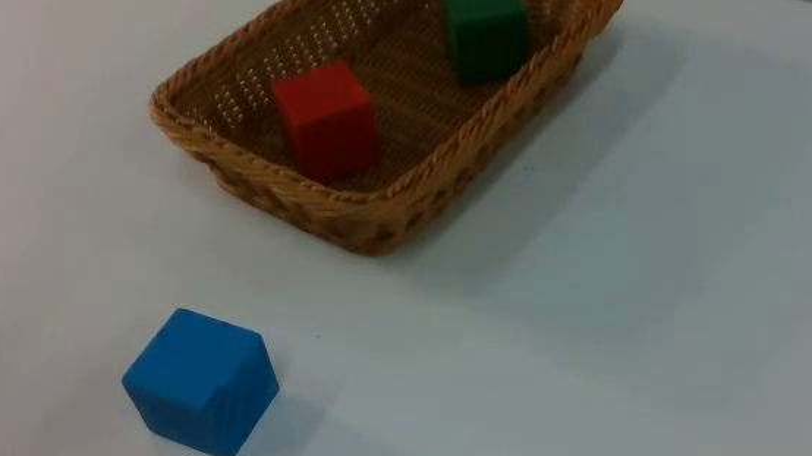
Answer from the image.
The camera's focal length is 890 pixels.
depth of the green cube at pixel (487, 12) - 583 mm
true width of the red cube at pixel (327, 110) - 53 mm
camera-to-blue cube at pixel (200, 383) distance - 422 mm
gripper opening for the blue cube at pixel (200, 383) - 66 mm
